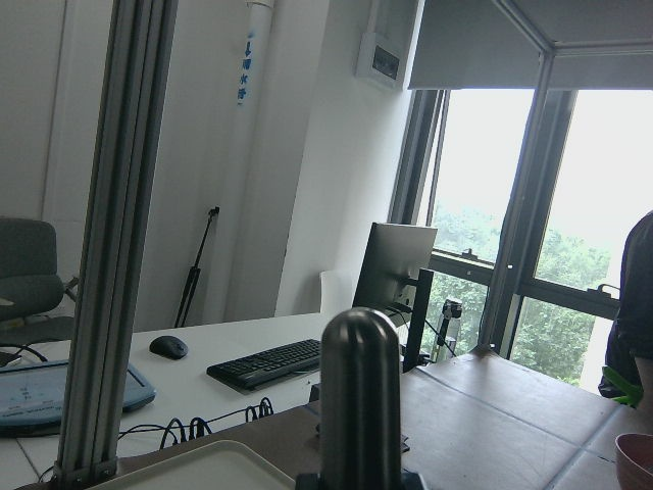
[request] Please tell me the depth of the surface at (308, 253) as seen from the camera.
Options: 6.47 m | 4.19 m | 2.72 m
[reply] 2.72 m
[request] how far away is the surface at (359, 95) from the camera in this shot
Options: 1.55 m | 2.75 m
[reply] 2.75 m
[request] What depth does the camera see the surface at (347, 36) at?
Options: 0.28 m | 2.56 m | 1.22 m | 0.58 m
[reply] 2.56 m
